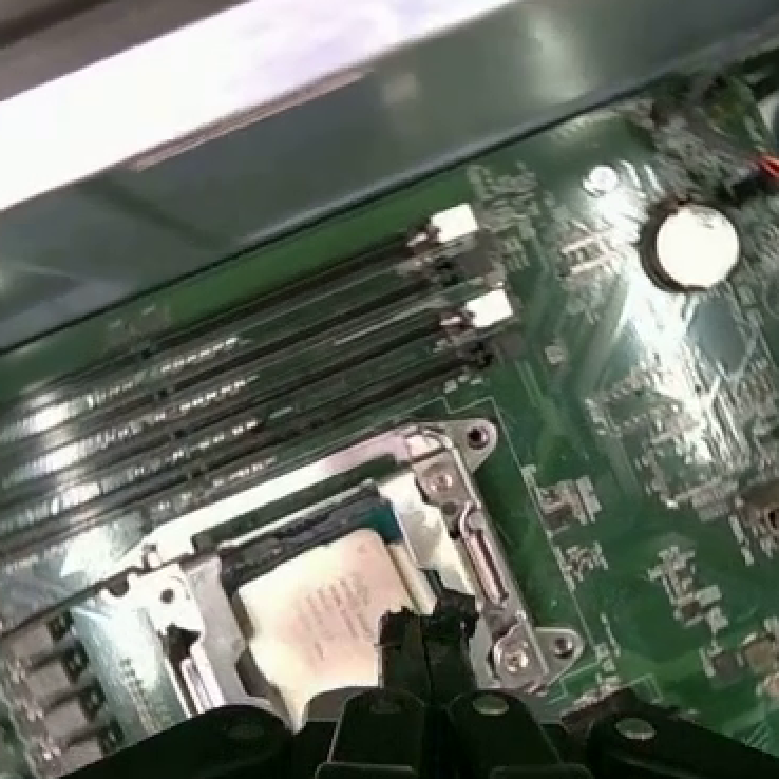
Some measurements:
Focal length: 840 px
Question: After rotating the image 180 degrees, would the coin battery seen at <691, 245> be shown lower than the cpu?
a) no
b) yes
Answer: b

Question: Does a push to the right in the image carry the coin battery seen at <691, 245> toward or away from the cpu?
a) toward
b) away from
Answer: b

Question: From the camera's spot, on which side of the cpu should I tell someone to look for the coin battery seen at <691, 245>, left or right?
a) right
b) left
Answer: a

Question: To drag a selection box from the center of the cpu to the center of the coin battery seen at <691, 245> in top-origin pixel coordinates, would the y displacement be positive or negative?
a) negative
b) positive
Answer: a

